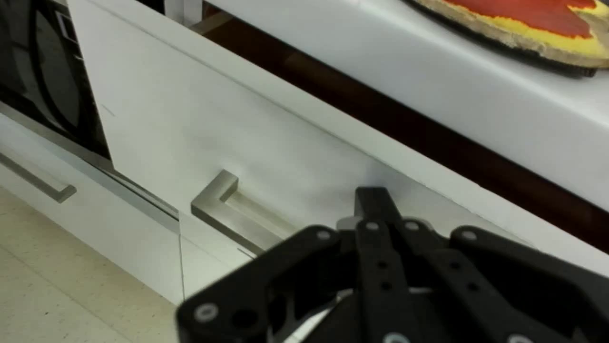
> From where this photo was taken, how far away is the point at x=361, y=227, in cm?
approx. 12.7 cm
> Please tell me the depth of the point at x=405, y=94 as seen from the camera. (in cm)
approx. 20.0 cm
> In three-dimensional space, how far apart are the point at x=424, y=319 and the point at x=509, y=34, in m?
approx. 0.148 m
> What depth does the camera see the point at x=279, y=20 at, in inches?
approx. 8.2 in
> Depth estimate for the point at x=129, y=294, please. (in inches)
approx. 36.6 in
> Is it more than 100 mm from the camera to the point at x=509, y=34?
yes
